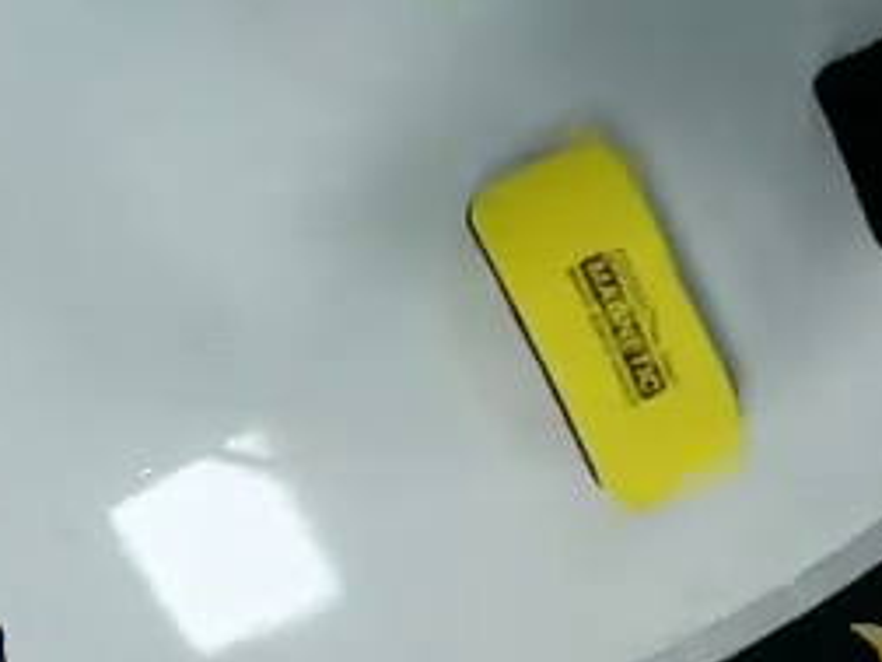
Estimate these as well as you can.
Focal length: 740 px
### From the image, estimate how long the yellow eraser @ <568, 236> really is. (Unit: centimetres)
11.0

